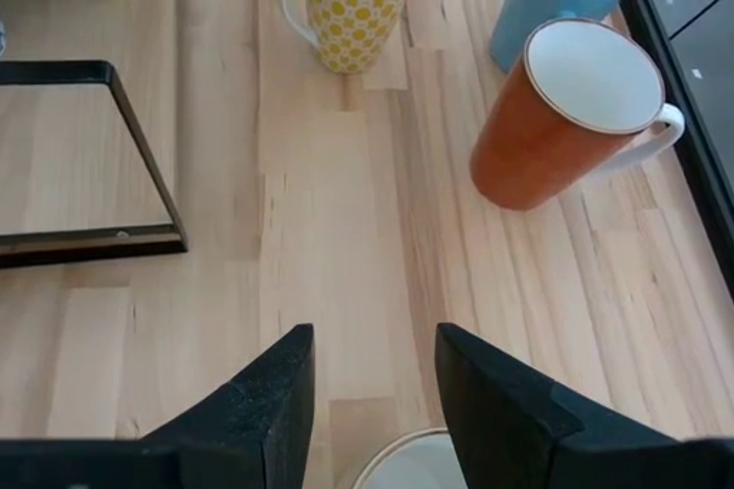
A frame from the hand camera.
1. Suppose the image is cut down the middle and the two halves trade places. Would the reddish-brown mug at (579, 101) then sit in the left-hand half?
yes
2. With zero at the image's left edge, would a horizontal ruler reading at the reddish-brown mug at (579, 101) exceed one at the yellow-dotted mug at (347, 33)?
yes
